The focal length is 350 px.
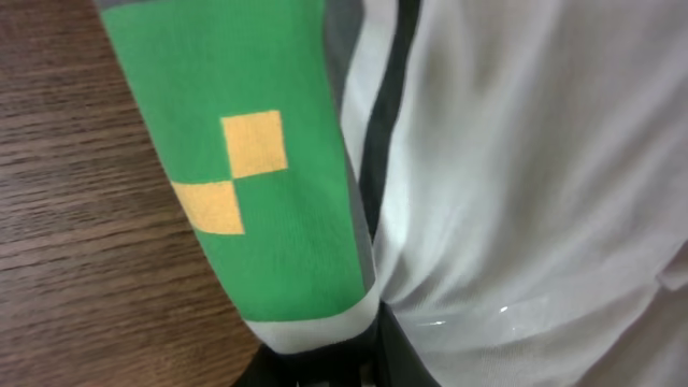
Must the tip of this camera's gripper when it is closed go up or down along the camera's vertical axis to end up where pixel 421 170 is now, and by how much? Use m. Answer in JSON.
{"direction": "up", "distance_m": 0.042}

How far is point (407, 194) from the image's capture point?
10.9cm

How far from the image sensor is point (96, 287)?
88 millimetres

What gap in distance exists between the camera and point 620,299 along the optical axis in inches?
5.79

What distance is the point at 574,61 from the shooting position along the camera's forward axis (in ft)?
0.388

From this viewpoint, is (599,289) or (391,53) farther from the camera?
(599,289)

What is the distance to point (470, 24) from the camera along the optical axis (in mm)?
102

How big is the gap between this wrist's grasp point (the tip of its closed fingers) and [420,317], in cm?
4.0

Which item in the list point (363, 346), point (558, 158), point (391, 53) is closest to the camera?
point (363, 346)

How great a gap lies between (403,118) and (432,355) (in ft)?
0.282

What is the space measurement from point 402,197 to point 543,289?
0.076 metres

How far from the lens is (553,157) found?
0.125 metres

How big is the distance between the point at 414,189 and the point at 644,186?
10.4cm

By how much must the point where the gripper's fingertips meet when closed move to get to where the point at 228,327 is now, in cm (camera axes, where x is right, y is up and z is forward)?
(-3.2, -0.4, 0.4)

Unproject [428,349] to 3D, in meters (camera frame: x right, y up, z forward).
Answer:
(0.032, -0.057, 0.126)

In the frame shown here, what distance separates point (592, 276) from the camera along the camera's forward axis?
0.465 ft

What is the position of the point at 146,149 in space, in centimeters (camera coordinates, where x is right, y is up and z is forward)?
(-4.8, 1.0, 8.6)

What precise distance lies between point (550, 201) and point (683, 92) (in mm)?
69

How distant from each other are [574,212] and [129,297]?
15.2 cm

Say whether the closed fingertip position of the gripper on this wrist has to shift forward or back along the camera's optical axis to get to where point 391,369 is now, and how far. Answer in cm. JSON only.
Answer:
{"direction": "back", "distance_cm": 3.5}

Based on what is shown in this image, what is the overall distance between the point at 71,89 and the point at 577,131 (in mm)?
155

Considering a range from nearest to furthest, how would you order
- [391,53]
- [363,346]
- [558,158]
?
1. [363,346]
2. [391,53]
3. [558,158]

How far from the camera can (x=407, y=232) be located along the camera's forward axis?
112mm

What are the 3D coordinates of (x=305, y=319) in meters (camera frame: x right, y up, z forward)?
(-0.007, -0.027, 0.074)

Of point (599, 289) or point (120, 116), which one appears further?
point (599, 289)

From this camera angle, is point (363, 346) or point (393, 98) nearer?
point (363, 346)

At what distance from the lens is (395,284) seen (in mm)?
114
